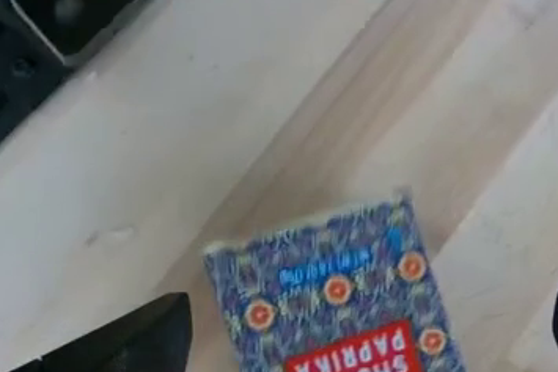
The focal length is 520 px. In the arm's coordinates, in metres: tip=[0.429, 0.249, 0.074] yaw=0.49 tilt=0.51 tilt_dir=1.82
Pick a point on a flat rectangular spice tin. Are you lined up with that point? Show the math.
Flat rectangular spice tin: pixel (348, 363)
Going straight down, the gripper lands at: (359, 318)
Offset right in the picture ≈ -0.003 m
Offset up in the picture ≈ -0.013 m
Picture right, in the arm's axes = (cos(yaw), sin(yaw)) = (cos(0.49), sin(0.49)) = (0.882, 0.471)
Picture up, in the arm's axes = (-sin(yaw), cos(yaw)) = (-0.471, 0.882)
Move = offset right × picture right + offset up × picture up = -0.003 × (0.882, 0.471) + (-0.013) × (-0.471, 0.882) = (0.003, -0.013) m
Target = tip + move = (0.429, 0.249) + (0.003, -0.013) = (0.432, 0.236) m
Distance to move = √(0.003² + (-0.013)²) = 0.013 m
Lined up (within 0.02 m)? 0.013 < 0.02, so yes
